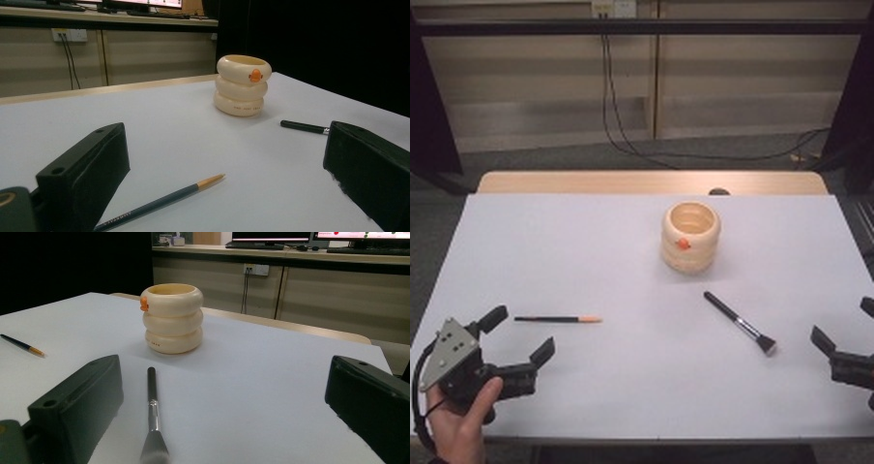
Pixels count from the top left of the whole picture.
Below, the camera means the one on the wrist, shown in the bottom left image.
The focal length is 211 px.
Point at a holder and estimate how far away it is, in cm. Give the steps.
Location: (172, 317)
Edges: (143, 318), (202, 318)
Apparent size = 202 - 143 = 59 px
Physical size ~ 9.5 cm
Depth = focal length * physical size / apparent size = 211 * 9.5 / 59 = 34.0 cm
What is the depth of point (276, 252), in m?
1.13
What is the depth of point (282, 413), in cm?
23.7
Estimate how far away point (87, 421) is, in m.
0.07
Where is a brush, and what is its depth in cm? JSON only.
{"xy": [154, 416], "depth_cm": 22.4}
